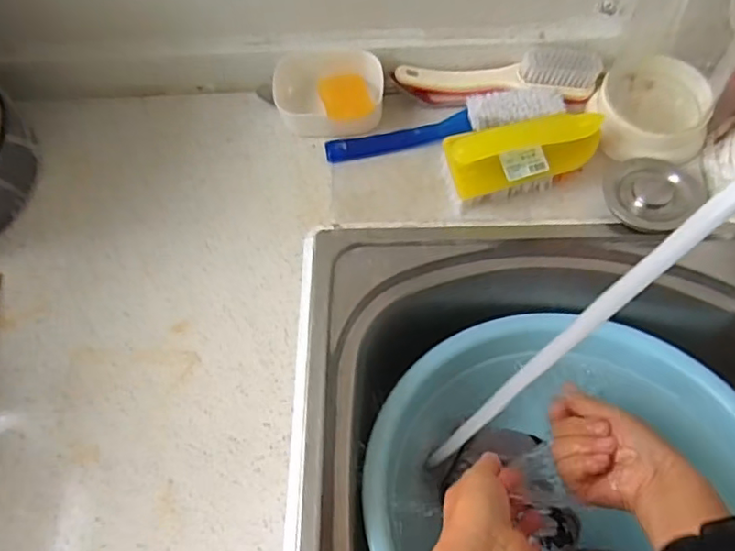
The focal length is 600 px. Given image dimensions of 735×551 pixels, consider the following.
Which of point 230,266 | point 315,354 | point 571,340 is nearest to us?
point 571,340

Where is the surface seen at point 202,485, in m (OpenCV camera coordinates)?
(-0.128, 0.163, 0.462)

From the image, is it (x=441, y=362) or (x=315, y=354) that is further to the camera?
(x=441, y=362)

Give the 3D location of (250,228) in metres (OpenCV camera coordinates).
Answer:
(-0.109, -0.043, 0.567)

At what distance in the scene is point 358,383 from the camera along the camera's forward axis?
0.513 m

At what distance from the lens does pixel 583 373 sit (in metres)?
0.608

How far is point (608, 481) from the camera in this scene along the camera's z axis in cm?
46.9

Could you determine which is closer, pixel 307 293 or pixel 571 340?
pixel 571 340

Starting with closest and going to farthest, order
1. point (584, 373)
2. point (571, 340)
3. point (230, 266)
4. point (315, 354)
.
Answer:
point (571, 340) → point (315, 354) → point (230, 266) → point (584, 373)

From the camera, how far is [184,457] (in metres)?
0.471

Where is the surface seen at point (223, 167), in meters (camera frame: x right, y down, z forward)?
(-0.143, -0.107, 0.604)

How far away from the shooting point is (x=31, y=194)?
597mm

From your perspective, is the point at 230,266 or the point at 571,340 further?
the point at 230,266

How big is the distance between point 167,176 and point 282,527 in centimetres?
35.4

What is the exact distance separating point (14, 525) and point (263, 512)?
0.192 metres

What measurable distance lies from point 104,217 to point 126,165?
0.061 metres

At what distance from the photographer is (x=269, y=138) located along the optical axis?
61.6 centimetres

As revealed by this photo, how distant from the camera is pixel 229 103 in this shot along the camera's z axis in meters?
0.635

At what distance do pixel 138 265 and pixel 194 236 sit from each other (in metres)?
0.057

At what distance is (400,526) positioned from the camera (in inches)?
19.79

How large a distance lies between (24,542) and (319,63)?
1.613 ft

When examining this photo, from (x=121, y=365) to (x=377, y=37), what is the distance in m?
0.395

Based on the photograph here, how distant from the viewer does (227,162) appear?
0.607 m
